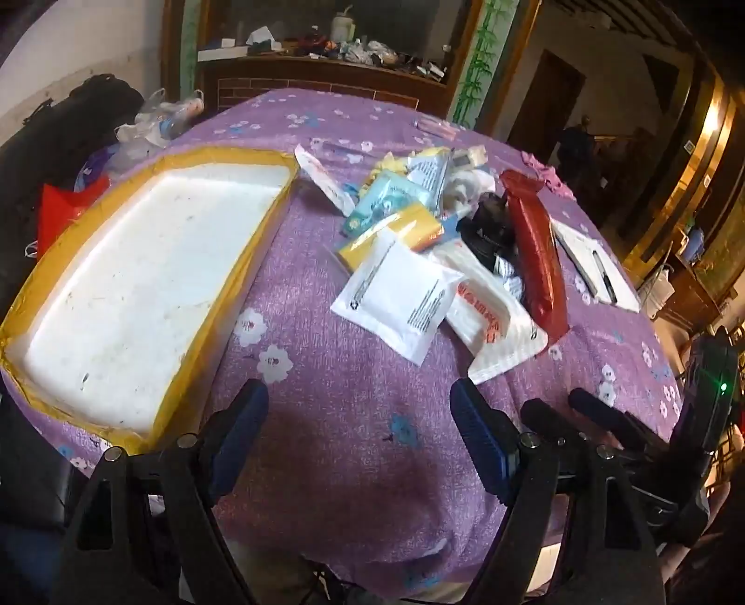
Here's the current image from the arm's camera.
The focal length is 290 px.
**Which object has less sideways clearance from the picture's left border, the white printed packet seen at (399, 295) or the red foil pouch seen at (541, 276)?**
the white printed packet

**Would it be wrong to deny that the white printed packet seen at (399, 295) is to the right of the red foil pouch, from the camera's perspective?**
no

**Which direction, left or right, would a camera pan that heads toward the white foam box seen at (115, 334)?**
left

